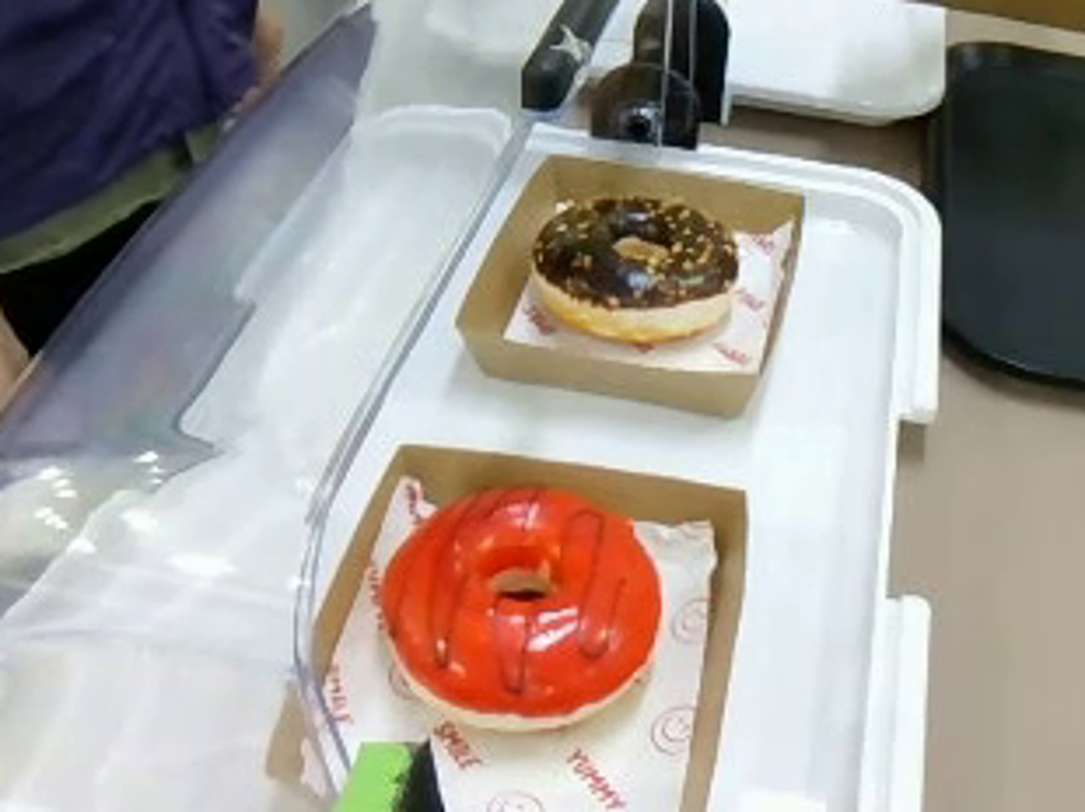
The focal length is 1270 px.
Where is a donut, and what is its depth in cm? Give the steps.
Position in the image: (523, 593)
Opposite edges: (383, 609), (659, 609)
Span in the image = 659 − 383 = 276 px
Actual span ≈ 9.2 cm
Depth = focal length × actual span / span in the image = 1270 × 9.2 / 276 = 42.3 cm
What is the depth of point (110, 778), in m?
0.379
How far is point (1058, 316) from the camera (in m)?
0.599
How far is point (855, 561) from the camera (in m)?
0.471
